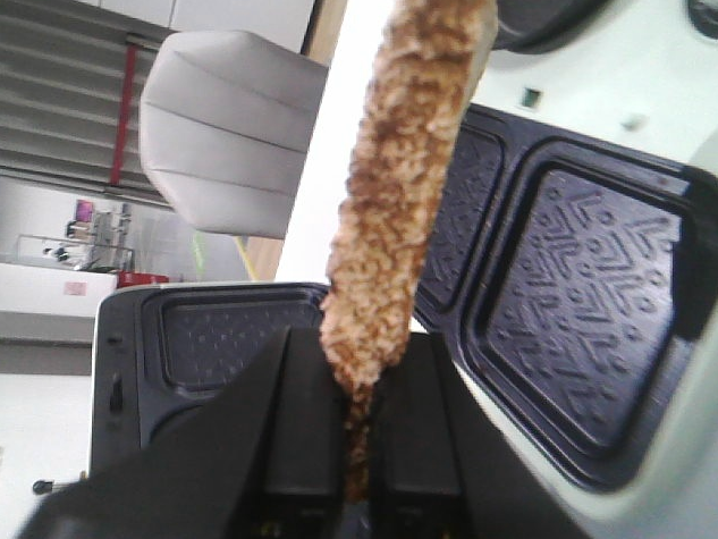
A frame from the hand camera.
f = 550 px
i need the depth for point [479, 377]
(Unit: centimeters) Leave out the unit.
30.7
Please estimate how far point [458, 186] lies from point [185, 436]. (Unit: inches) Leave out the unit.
11.3
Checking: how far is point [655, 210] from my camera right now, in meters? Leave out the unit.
0.224
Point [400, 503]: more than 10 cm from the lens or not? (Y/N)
N
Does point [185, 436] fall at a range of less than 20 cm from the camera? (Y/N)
Y
